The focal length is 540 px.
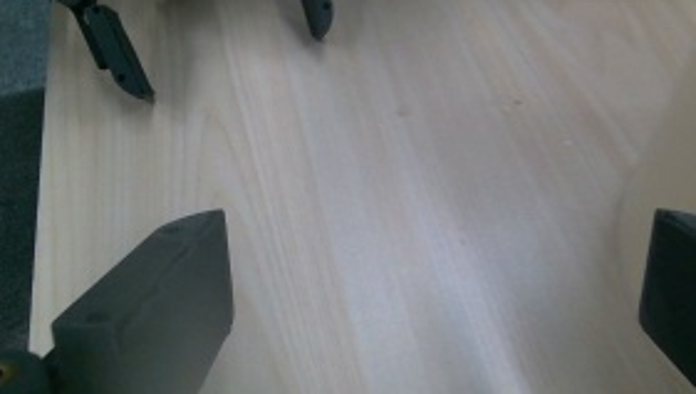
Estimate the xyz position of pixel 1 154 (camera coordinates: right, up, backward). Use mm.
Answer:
(-193, 23, -315)

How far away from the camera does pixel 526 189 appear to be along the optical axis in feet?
0.656

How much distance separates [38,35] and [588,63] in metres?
1.370

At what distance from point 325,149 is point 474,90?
68 mm

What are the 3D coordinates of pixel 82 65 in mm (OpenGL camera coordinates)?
(-122, 61, -259)

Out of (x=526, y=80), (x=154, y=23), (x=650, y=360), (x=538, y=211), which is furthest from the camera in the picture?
(x=154, y=23)

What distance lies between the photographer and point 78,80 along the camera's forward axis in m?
0.254

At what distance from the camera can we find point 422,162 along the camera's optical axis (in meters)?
0.211

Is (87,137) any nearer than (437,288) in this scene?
No

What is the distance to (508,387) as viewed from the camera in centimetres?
16.5

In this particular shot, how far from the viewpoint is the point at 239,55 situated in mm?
251

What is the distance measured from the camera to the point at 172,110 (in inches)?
9.40

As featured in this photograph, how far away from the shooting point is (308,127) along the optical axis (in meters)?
0.226

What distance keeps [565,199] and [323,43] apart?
0.423 ft

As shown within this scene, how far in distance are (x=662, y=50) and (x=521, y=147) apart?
0.277ft

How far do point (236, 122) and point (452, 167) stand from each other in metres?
0.092

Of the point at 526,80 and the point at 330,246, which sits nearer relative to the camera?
the point at 330,246

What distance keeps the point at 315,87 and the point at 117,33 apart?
8.1cm

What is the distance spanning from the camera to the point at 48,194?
0.730 ft

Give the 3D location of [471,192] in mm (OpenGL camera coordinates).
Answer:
(47, 2, -202)

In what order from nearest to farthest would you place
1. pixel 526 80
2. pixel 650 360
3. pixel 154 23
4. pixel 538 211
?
pixel 650 360 → pixel 538 211 → pixel 526 80 → pixel 154 23

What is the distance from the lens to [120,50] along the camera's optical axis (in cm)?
22.0
